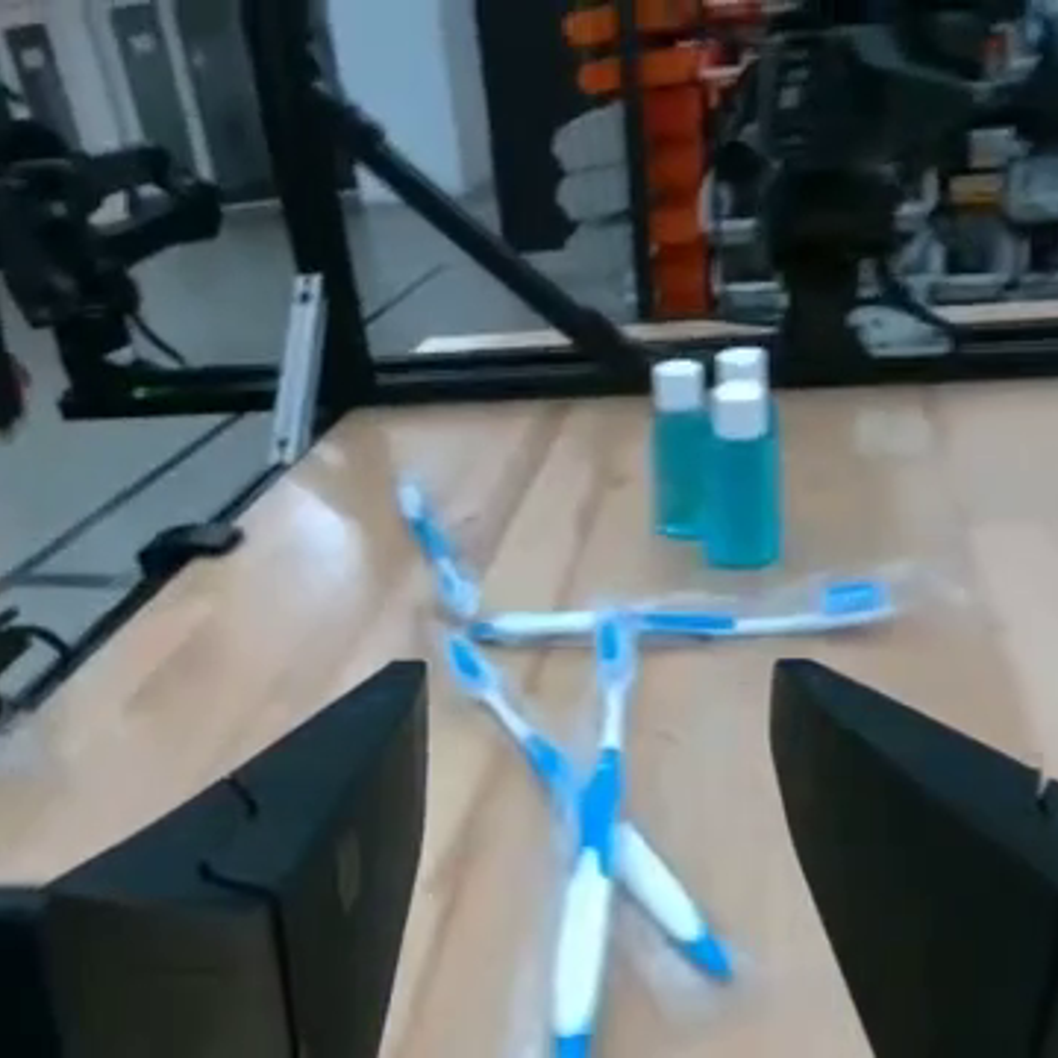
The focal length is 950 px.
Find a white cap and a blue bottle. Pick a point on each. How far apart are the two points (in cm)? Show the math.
White cap: pixel (742, 407), depth ~ 42.8 cm
Blue bottle: pixel (683, 427), depth ~ 46.6 cm
Offset in the image plane ~ 2.0 cm
Depth offset = 46.6 - 42.8 = 3.8 cm
Straight-line distance = sqrt(offset in the image plane**2 + depth offset**2) = sqrt(2.0**2 + 3.8**2) = 4.3 cm
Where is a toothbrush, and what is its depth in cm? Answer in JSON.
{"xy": [642, 871], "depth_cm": 29.8}
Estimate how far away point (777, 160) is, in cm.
46.6
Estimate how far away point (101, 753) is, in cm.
39.3
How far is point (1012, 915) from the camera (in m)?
0.063
